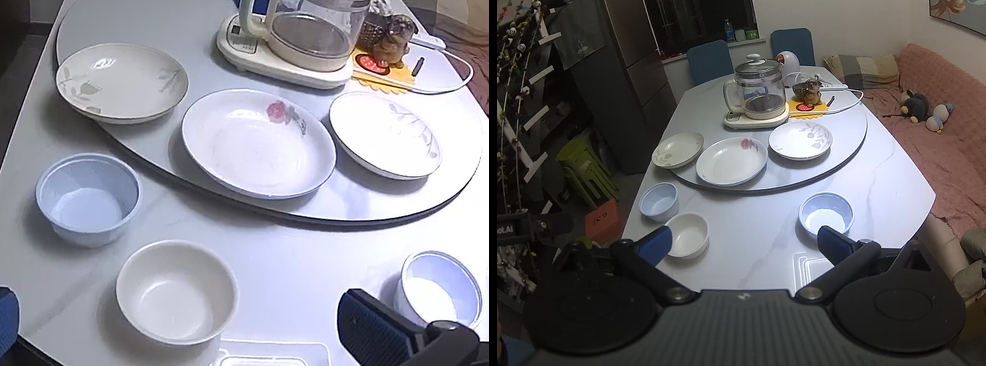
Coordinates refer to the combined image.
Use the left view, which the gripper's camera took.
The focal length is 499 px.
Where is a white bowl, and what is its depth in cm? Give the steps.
Position in the image: (177, 300)
Edge pixels: (124, 263), (228, 323)
Apparent span = √((228 - 124)² + (323 - 263)²) = 120 px
Real span ≈ 12.2 cm
Distance from the camera = focal length × real span / apparent span = 499 × 12.2 / 120 = 50.7 cm
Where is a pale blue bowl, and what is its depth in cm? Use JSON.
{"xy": [89, 199], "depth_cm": 61.2}
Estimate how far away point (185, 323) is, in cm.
49.9
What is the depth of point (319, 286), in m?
0.558
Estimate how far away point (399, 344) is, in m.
0.104
